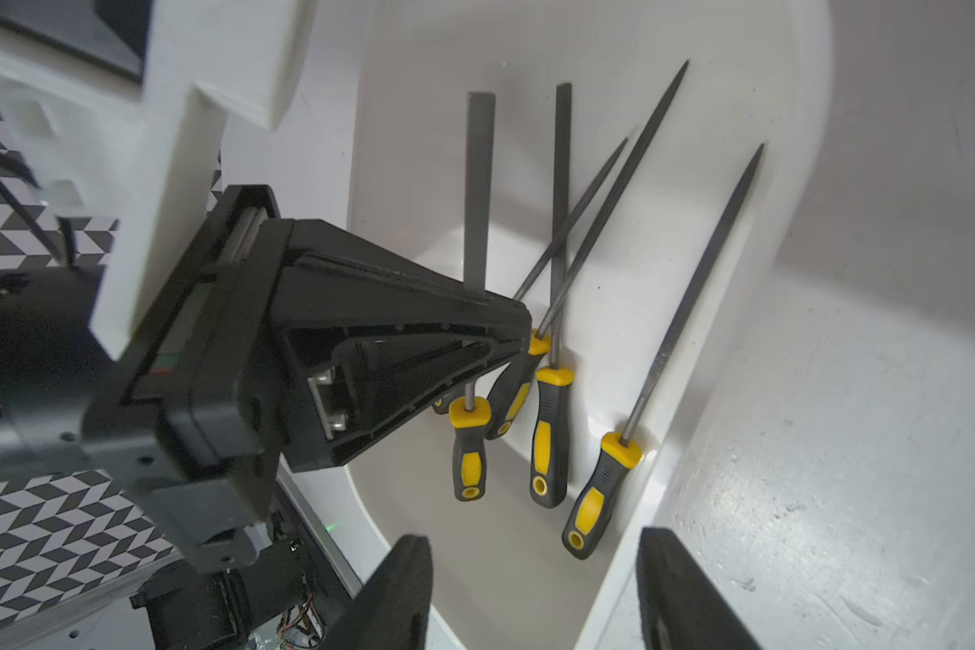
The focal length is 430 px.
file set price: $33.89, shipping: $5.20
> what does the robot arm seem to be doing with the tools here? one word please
picking
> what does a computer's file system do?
it organizes how data is stored and found on a drive.
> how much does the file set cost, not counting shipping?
the file set costs $33.89.
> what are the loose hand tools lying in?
in a white bin
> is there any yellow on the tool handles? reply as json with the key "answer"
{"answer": "yes"}
> What is the fingertip distance to the file @ (685, 308)? I need it in centimeters. Reply in plain English.
Right now, the file @ (685, 308) is 11 cm from the gripper tips.
